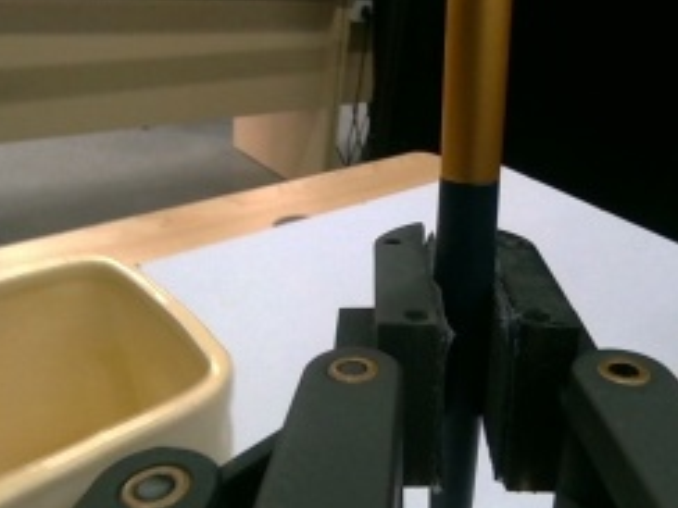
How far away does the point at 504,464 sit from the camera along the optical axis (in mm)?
84

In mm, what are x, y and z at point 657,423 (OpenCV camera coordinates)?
(34, 18, 62)

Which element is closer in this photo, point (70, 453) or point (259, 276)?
point (70, 453)

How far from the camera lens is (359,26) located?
1882 millimetres

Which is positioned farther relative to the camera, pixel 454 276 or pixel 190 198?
pixel 190 198

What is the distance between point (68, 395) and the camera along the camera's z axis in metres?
0.211

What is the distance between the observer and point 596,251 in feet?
1.565

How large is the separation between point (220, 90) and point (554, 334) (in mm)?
1785

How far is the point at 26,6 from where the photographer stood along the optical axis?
136.8cm

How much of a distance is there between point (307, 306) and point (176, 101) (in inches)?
56.94

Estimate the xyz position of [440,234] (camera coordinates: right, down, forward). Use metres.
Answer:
(0.016, -0.003, 0.091)

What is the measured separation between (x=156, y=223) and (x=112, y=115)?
4.020 feet

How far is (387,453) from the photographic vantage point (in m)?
0.060

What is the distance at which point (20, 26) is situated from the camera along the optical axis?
138.0 cm

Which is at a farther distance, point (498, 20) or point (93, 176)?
point (93, 176)

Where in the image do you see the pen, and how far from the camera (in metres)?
[476,65], 0.082 metres

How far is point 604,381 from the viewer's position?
70mm
